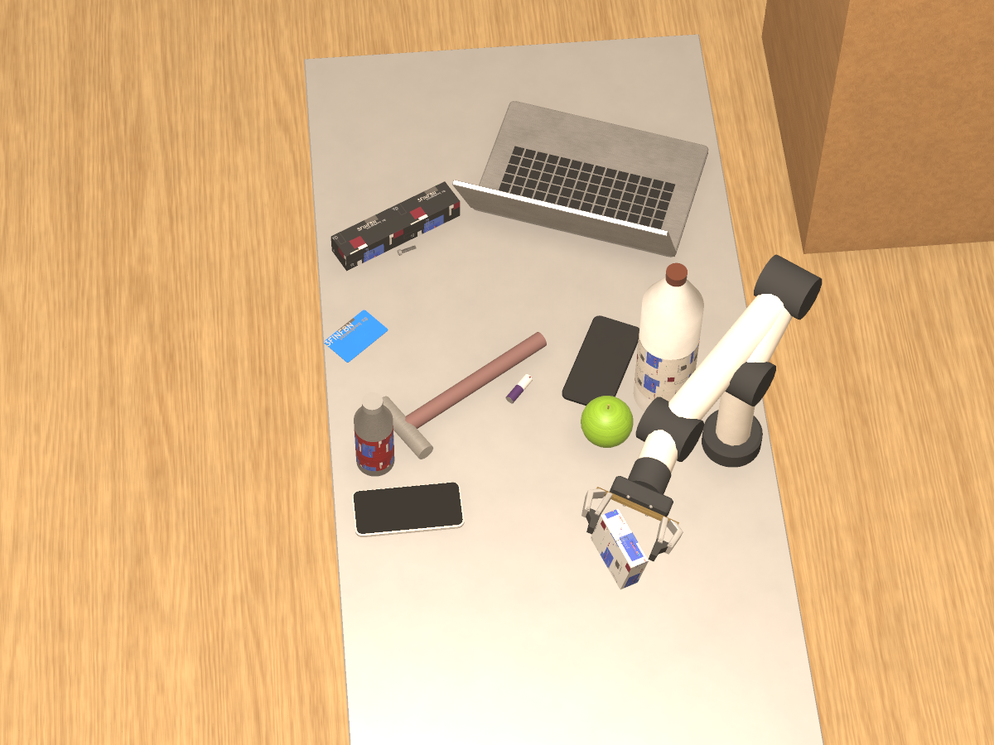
**Question:** How far does the hammer near (457, 394) lie from the point of view of this shot?
**Answer:** 12.8 ft

**Question:** Find the distance between the surface at (851, 295) and the camera.
**Answer:** 16.5 ft

**Question:** The card near (355, 336) is how far from the hammer near (457, 394)?
**Answer:** 0.6 ft

**Question:** How much depth separates the card near (355, 336) from the surface at (141, 334)?
**Answer:** 3.2 ft

**Question:** From where this photo was taken, how far away is the bottle near (373, 436)?
**Answer:** 12.3 ft

**Question:** Range to the surface at (480, 112)?
**Answer:** 13.9 ft

